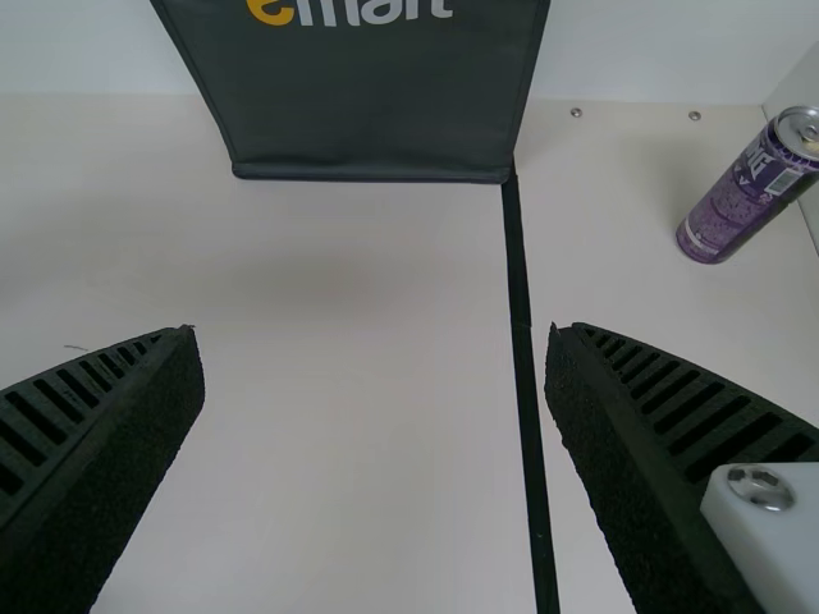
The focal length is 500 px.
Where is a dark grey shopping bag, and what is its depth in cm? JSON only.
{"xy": [339, 90], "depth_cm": 43.1}
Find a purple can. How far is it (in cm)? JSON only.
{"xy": [772, 173], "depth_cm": 38.4}
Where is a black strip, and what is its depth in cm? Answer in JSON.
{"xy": [539, 549], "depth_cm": 38.7}
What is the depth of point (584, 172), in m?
0.55
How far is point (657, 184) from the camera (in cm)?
54.2
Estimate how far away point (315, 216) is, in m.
0.52
